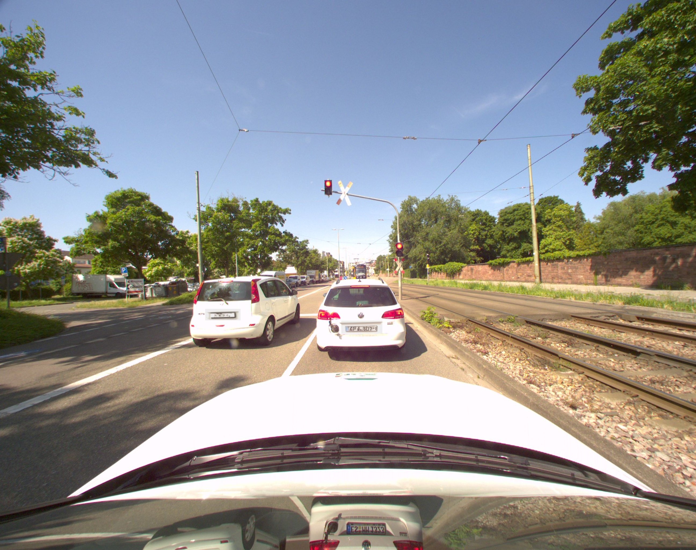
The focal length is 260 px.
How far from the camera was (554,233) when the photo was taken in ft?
227

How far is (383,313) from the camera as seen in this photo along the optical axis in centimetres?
458

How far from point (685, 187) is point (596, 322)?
8822 mm

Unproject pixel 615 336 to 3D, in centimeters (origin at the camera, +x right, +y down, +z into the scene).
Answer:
(571, 136, 566)

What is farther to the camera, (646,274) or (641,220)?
(641,220)

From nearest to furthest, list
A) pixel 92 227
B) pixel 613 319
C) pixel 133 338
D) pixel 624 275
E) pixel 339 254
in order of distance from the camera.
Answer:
pixel 133 338, pixel 613 319, pixel 624 275, pixel 92 227, pixel 339 254

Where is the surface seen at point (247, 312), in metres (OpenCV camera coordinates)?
(-2.21, 0.81, 5.46)

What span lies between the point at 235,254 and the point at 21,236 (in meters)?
22.8

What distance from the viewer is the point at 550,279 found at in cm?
1961

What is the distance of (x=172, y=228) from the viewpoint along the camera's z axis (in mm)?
23125

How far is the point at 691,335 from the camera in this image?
4991mm

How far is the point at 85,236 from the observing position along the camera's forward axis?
2027 cm

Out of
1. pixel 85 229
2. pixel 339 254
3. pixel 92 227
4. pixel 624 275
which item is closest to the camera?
pixel 624 275

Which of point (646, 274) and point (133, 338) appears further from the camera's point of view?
point (646, 274)

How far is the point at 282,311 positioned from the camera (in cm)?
679

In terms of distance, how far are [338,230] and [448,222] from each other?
23510 mm

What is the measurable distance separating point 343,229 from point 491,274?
28152mm

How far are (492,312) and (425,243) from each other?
4361cm

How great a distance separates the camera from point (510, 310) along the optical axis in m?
8.75

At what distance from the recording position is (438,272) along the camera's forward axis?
46273 mm

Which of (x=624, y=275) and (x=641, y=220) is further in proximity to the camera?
(x=641, y=220)

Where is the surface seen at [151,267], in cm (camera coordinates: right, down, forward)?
(-3760, -106, 4860)

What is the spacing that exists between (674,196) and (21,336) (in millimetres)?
25025
